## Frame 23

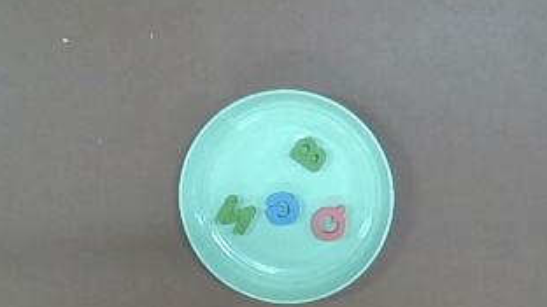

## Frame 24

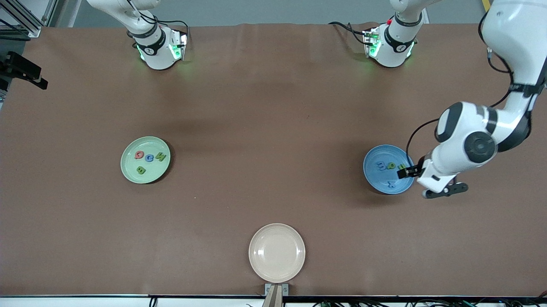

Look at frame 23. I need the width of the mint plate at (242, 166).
7.8 in
